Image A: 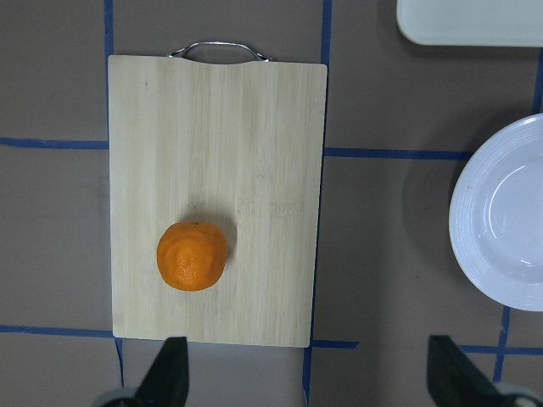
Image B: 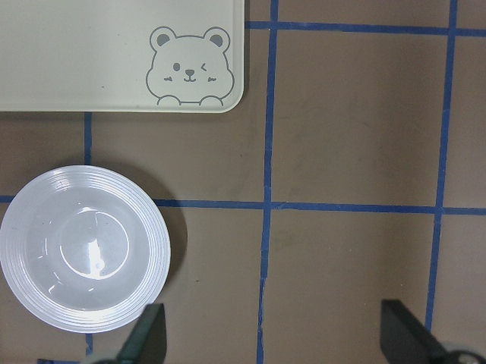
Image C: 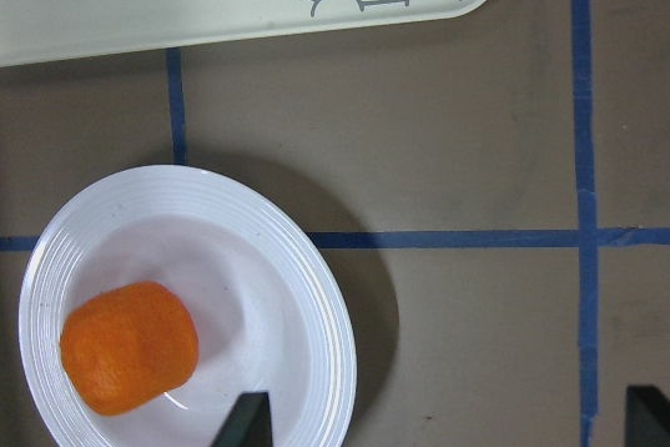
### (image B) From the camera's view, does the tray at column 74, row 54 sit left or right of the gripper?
left

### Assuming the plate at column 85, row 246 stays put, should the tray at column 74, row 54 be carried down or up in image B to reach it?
down

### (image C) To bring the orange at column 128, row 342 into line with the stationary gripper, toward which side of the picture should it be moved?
right

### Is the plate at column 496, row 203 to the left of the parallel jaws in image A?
nope

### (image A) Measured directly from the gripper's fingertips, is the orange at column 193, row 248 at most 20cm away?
nope

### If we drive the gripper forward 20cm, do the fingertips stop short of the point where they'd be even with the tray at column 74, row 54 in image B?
yep

